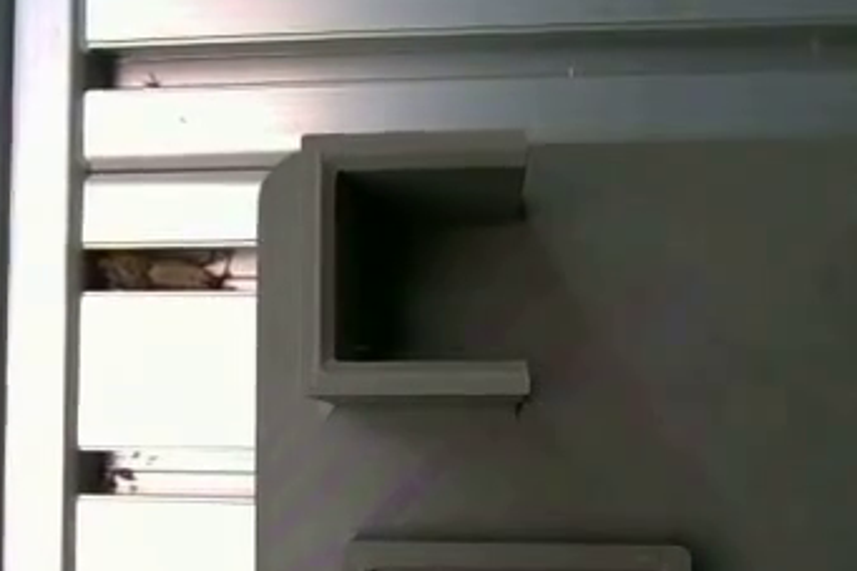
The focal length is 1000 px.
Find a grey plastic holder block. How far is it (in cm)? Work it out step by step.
Pixel: (380, 194)
Edge pixels: (396, 136), (399, 400)
Span in the image = sqrt((399 - 396)^2 + (400 - 136)^2) = 264 px
Physical span: about 3.8 cm
Depth = focal length * physical span / span in the image = 1000 * 3.8 / 264 = 14.4 cm
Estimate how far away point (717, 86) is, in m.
0.179
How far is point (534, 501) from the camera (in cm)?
17.4
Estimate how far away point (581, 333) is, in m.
0.175
